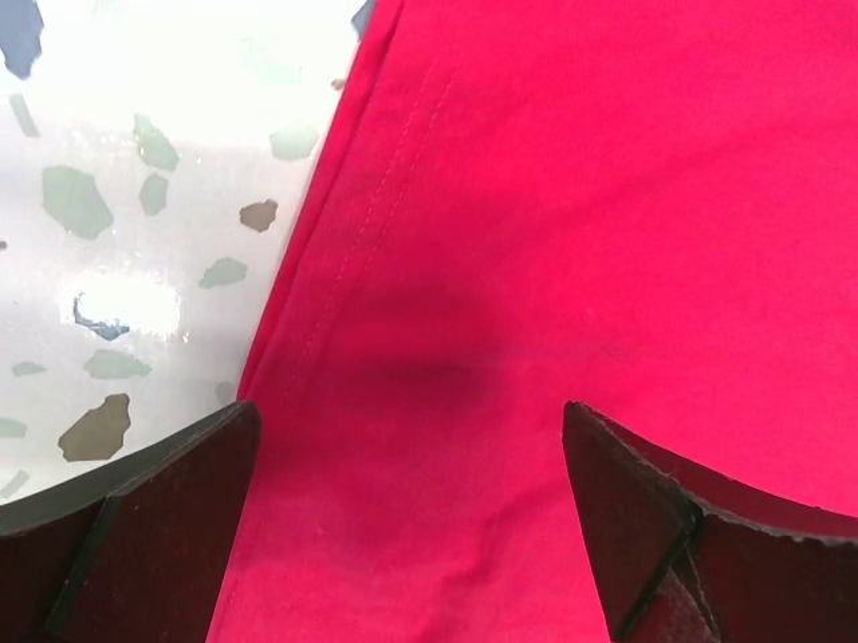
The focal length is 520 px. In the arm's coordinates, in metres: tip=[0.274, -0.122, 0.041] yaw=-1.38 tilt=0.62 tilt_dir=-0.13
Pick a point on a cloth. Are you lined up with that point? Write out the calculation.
Cloth: at (587, 201)
Going straight down, the gripper lands at: (394, 381)
Error right in the image ≈ 0.065 m
Error up in the image ≈ 0.058 m
Image right, in the arm's axes = (cos(yaw), sin(yaw)) = (cos(-1.38), sin(-1.38)) = (0.190, -0.982)
Image up, in the arm's axes = (-sin(yaw), cos(yaw)) = (0.982, 0.190)
Move = error right × image right + error up × image up = 0.065 × (0.190, -0.982) + 0.058 × (0.982, 0.190) = (0.069, -0.053) m
New position = tip + move = (0.274, -0.122) + (0.069, -0.053) = (0.343, -0.175) m
Length of the move = √(0.069² + (-0.053)²) = 0.087 m
Lined up (within 0.02 m)? 0.087 ≥ 0.02, so no
